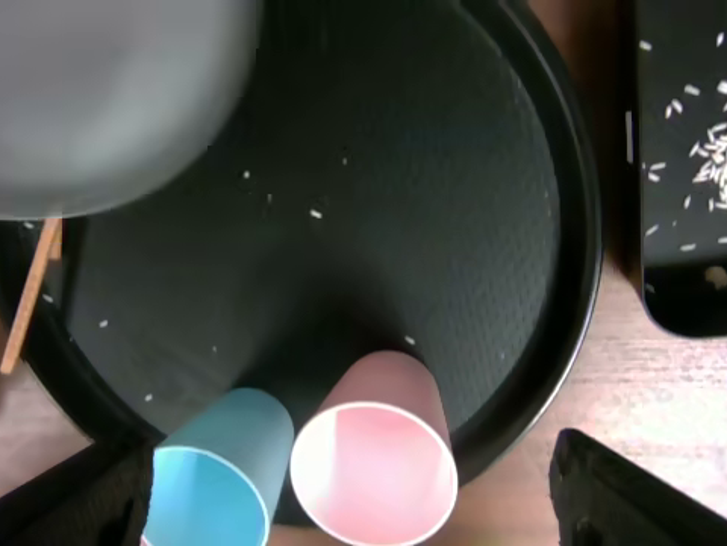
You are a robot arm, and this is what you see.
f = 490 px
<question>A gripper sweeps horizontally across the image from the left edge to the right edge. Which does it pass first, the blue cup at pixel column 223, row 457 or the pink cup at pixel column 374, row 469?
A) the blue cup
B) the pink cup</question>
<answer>A</answer>
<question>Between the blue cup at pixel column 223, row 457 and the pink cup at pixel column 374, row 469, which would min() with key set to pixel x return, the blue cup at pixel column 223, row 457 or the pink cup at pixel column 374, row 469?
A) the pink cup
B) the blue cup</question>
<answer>B</answer>
